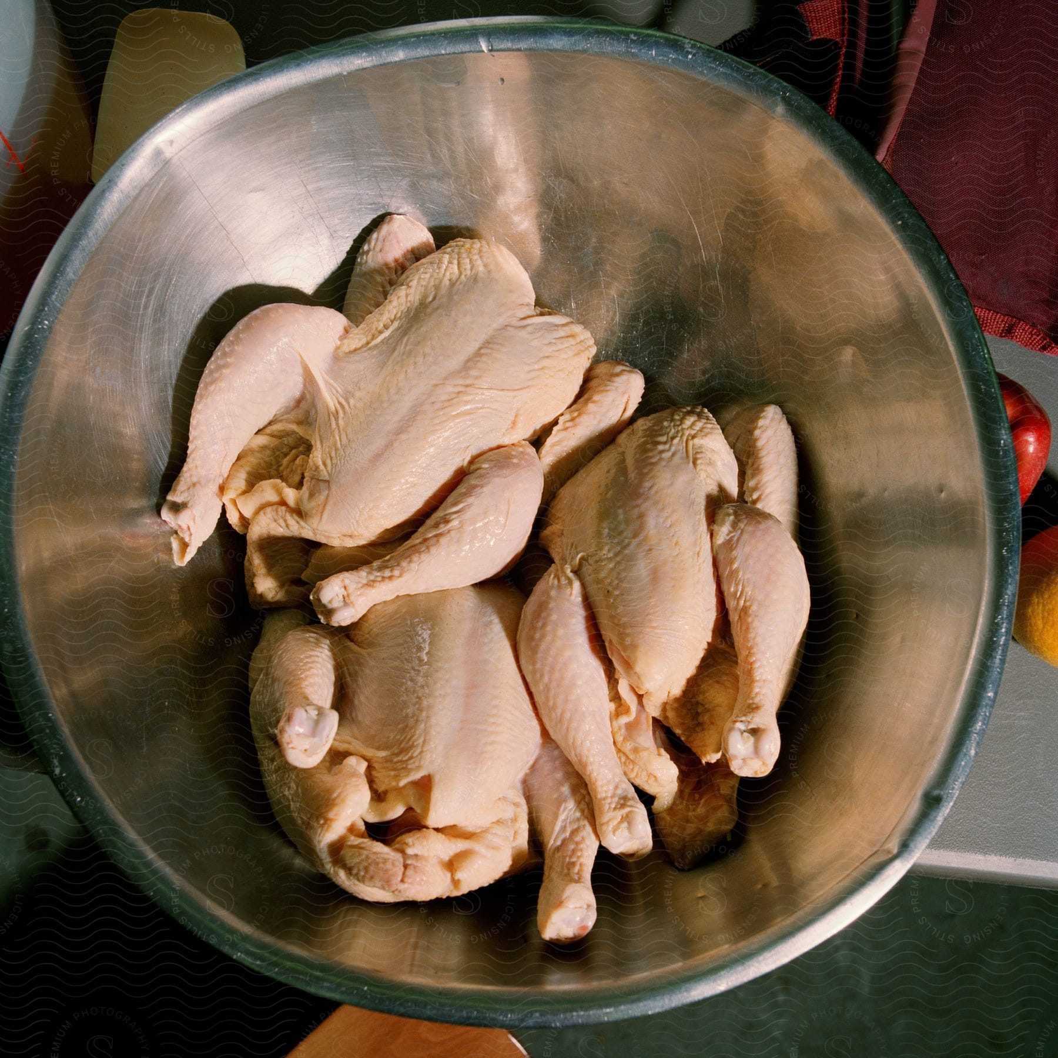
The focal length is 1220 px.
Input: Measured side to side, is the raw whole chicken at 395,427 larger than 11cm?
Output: Yes.
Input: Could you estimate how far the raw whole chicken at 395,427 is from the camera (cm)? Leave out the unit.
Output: 62.6
